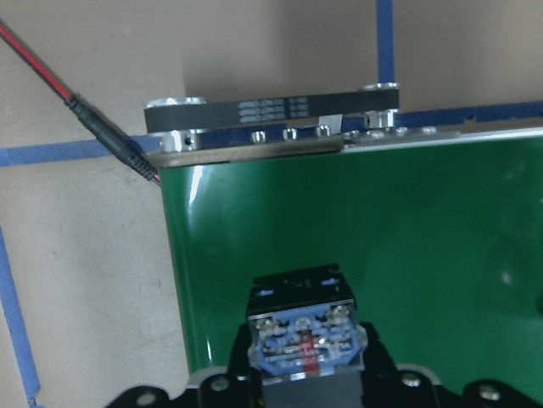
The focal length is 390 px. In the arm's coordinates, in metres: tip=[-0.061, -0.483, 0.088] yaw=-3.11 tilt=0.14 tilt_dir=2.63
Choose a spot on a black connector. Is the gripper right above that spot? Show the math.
Black connector: pixel (106, 133)
Going straight down, the gripper lands at: (304, 346)
Error right in the picture ≈ -0.093 m
Error up in the picture ≈ 0.087 m
Picture right, in the arm's axes = (cos(yaw), sin(yaw)) = (cos(-3.11), sin(-3.11)) = (-1.000, -0.032)
Picture up, in the arm's axes = (-sin(yaw), cos(yaw)) = (0.032, -1.000)
Move = error right × picture right + error up × picture up = -0.093 × (-1.000, -0.032) + 0.087 × (0.032, -1.000) = (0.096, -0.084) m
Goal = tip + move = (-0.061, -0.483) + (0.096, -0.084) = (0.035, -0.567) m
Distance to move = √(0.096² + (-0.084)²) = 0.128 m
Lined up (within 0.02 m)? 0.128 ≥ 0.02, so no
